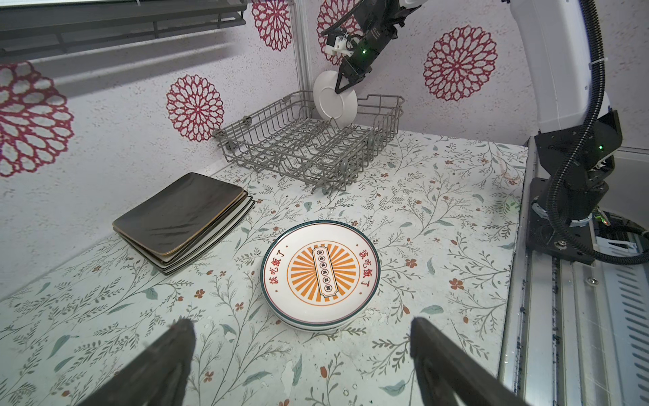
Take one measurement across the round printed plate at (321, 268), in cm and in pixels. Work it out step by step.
Physical span ≈ 17.8 cm
Edges: (268, 303), (372, 245)
Span in the image = √((372 - 268)² + (303 - 245)²) = 119 px
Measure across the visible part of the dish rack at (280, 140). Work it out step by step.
Physical span ≈ 53.5 cm
Edges: (213, 136), (386, 144)
Span in the image = √((386 - 213)² + (144 - 136)²) = 173 px
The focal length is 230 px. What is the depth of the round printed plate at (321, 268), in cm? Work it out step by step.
Depth = focal length · physical span / span in the image = 230 · 17.8 / 119 = 34.4 cm
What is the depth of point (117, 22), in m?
0.40
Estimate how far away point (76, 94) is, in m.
0.47
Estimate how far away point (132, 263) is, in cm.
46.0
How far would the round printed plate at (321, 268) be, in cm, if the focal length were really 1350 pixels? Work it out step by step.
Depth = focal length · physical span / span in the image = 1350 · 17.8 / 119 = 201.9 cm
